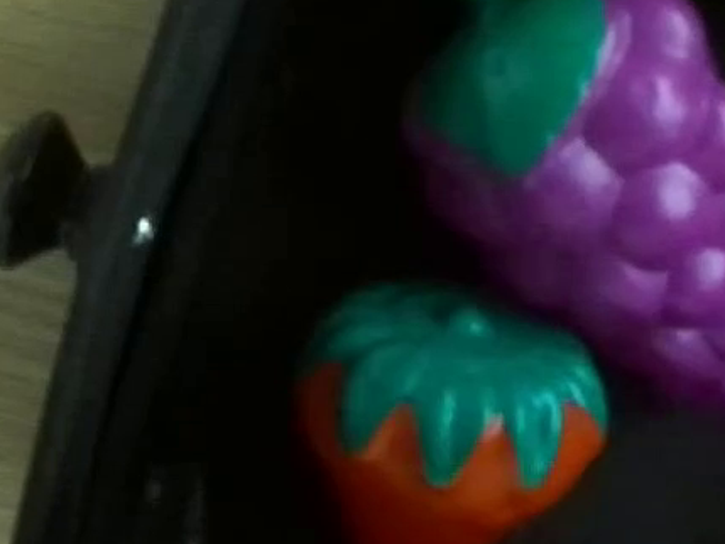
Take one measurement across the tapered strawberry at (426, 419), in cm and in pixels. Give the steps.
Real span ≈ 3.9 cm
Edges: (335, 494), (542, 325)
Apparent span = √((542 - 335)² + (494 - 325)²) = 267 px
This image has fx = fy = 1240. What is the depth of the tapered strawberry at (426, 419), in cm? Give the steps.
Distance = focal length × real span / apparent span = 1240 × 3.9 / 267 = 18.1 cm
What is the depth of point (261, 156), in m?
0.211
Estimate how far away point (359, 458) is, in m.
0.178
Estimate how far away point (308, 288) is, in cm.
21.3
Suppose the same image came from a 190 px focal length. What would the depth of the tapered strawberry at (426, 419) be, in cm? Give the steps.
Distance = focal length × real span / apparent span = 190 × 3.9 / 267 = 2.8 cm
